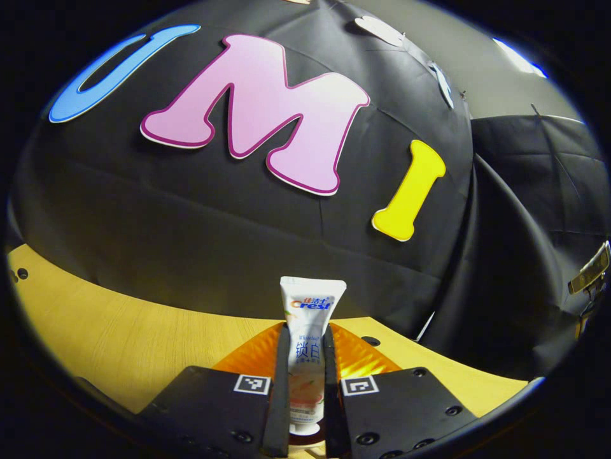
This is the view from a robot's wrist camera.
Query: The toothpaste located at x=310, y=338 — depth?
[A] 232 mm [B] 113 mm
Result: [B]
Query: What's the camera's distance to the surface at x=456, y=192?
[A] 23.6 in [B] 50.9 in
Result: [A]
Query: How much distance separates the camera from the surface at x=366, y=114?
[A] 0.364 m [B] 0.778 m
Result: [A]
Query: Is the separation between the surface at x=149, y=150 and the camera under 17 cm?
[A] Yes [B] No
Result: [B]
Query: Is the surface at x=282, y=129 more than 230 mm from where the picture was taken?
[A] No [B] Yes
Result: [B]
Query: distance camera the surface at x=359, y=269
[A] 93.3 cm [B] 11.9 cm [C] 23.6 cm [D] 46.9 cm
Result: [D]
